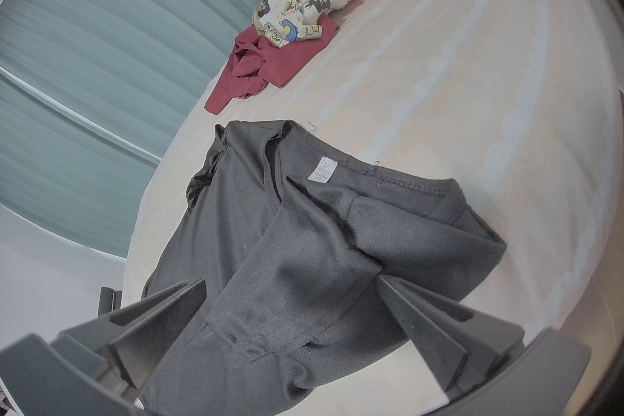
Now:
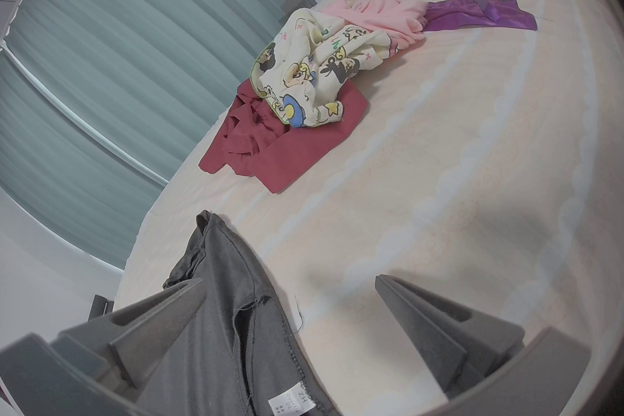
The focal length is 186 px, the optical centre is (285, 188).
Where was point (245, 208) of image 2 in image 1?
[256, 109]
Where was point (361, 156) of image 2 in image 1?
[337, 49]
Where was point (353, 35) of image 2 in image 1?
out of view
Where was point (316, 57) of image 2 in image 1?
[301, 0]
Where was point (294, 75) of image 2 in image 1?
[287, 9]
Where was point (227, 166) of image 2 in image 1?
[233, 99]
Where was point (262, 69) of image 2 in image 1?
[260, 15]
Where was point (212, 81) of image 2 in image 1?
[197, 55]
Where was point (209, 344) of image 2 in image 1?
[240, 196]
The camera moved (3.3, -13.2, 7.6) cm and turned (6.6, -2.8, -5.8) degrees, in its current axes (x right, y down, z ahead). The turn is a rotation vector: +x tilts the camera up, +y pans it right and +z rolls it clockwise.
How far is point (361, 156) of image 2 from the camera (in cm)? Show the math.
Match in image 1: (337, 49)
Lens distortion: too large to triangulate
Depth by eye: about 16.3 cm
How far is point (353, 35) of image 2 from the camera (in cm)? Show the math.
Match in image 1: out of view, so can't triangulate
Depth by eye: about 16.4 cm
